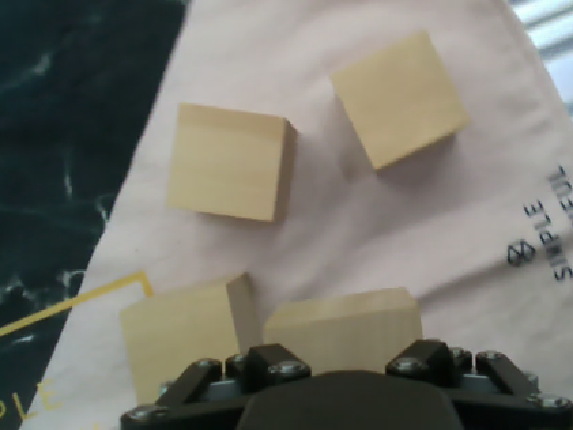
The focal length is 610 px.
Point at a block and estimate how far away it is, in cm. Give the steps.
Position in the image: (396, 89)
Endpoints: (352, 124), (448, 76)
Size in pixels = √((448 - 352)² + (124 - 76)²) = 107 px
Actual size ≈ 5.9 cm
Distance = focal length · actual size / size in pixels = 610 · 5.9 / 107 = 33.6 cm
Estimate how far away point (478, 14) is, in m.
0.392
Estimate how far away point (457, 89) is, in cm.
39.5
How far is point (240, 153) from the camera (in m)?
0.340
